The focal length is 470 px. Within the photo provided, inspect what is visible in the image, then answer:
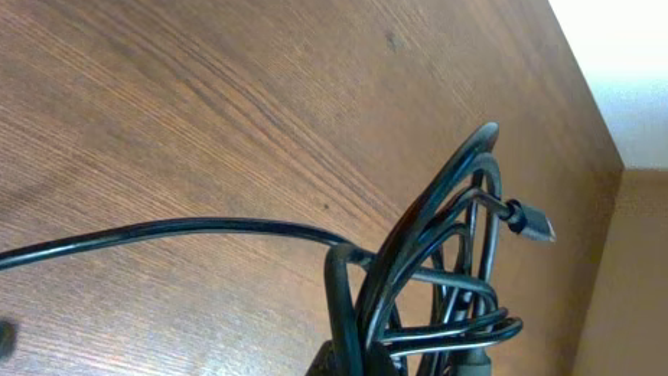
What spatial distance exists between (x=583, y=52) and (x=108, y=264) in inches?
28.08

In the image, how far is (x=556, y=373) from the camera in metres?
0.767

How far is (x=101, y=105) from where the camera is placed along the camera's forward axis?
0.277 meters

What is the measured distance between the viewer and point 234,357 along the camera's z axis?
347 millimetres

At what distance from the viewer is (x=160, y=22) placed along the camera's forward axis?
0.972ft

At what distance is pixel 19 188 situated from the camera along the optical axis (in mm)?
254

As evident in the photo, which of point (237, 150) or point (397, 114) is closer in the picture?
point (237, 150)

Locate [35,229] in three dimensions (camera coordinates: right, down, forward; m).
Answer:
(-0.160, 0.023, 0.260)

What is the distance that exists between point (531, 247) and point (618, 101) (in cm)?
32.0

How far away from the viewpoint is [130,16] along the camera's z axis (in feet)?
0.932

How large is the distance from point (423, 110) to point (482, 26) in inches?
5.83

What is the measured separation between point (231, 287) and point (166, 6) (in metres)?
0.191

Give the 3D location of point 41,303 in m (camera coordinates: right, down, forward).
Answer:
(-0.160, 0.064, 0.264)

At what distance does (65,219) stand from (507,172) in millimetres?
499

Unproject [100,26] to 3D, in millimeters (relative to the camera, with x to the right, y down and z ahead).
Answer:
(-132, -91, 274)

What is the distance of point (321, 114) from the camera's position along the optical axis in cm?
38.5

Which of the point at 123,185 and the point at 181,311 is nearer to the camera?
the point at 123,185

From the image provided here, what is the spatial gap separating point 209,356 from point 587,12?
2.111 feet

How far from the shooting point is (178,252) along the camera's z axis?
313 millimetres

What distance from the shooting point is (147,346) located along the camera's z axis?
304 mm

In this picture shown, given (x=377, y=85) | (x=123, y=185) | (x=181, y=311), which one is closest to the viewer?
(x=123, y=185)

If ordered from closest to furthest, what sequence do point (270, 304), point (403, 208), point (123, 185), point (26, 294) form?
1. point (26, 294)
2. point (123, 185)
3. point (270, 304)
4. point (403, 208)

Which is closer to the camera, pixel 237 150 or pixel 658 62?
pixel 237 150
